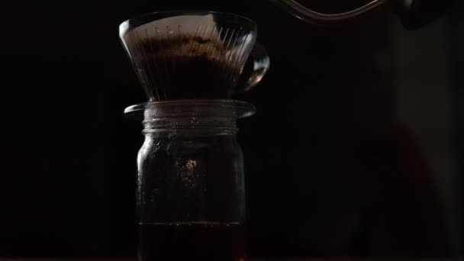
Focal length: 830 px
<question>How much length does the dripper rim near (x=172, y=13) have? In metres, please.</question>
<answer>0.114</answer>
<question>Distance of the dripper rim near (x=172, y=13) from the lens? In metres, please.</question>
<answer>0.691</answer>
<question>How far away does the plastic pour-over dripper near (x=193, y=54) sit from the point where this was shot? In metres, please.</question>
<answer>0.691</answer>
